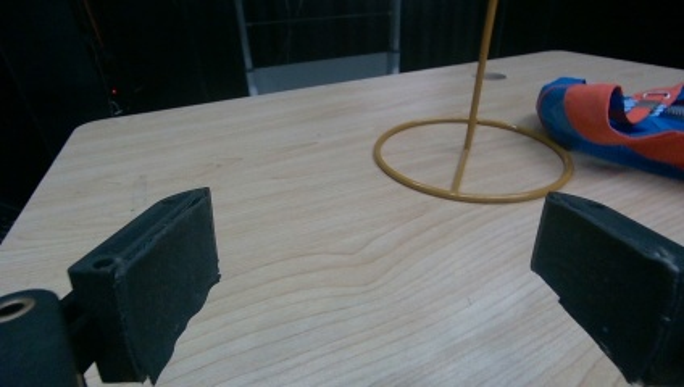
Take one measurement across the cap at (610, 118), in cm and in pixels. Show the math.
Physical size ≈ 6.2 cm
Endpoints: (608, 161), (613, 85)
Apparent size = √((613 - 608)² + (161 - 85)²) = 76 px
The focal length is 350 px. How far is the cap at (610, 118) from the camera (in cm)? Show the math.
Distance from the camera = focal length × physical size / apparent size = 350 × 6.2 / 76 = 28.6 cm
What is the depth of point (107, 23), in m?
1.583
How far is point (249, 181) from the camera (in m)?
0.282
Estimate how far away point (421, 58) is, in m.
2.401
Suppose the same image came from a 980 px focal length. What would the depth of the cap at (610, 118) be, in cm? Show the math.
Distance from the camera = focal length × physical size / apparent size = 980 × 6.2 / 76 = 79.9 cm
